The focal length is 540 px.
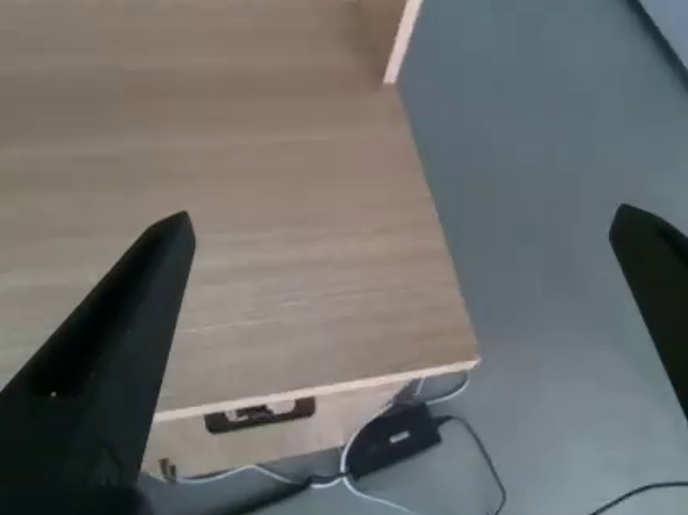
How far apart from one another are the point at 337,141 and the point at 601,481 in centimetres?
115.4

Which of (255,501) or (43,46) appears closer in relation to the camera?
(43,46)

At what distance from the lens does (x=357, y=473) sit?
1.143 m

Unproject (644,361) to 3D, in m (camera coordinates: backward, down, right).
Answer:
(-1.445, 0.286, 0.824)

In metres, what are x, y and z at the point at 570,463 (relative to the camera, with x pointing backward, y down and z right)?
(-1.284, 0.499, 0.549)

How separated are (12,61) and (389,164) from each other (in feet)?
1.289

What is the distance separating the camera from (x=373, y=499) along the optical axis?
1126 millimetres

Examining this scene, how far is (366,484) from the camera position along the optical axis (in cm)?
115.3

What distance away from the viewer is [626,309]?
150.3 centimetres

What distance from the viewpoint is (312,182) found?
1.768ft

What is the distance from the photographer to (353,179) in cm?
55.0

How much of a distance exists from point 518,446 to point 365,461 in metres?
0.394

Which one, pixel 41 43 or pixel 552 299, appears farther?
pixel 552 299

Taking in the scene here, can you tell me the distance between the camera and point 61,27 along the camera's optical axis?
57.1 centimetres

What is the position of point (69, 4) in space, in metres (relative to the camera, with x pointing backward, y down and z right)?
(-0.586, -0.275, -0.296)

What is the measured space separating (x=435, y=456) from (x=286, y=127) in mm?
913

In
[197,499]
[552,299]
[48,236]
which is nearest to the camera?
[48,236]

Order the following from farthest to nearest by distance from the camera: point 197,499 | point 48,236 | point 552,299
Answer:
point 552,299
point 197,499
point 48,236

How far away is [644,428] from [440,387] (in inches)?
21.74

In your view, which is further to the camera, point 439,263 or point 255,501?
point 255,501

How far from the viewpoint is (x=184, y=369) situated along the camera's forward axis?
436mm

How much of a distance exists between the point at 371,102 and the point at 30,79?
348 millimetres

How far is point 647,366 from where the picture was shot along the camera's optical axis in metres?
1.440
